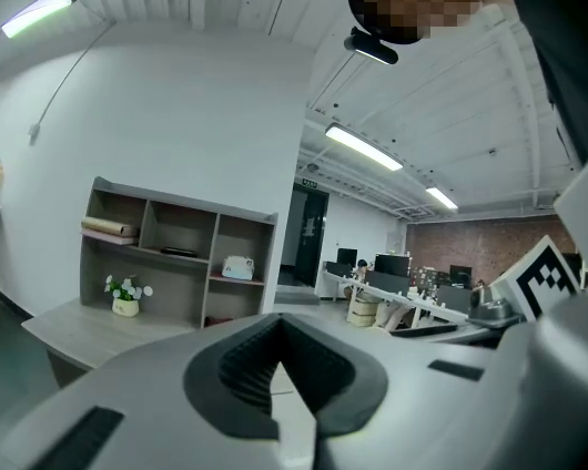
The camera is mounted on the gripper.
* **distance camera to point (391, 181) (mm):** 3309
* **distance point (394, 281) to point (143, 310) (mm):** 2678
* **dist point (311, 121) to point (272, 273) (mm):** 1884
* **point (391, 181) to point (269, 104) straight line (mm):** 3357
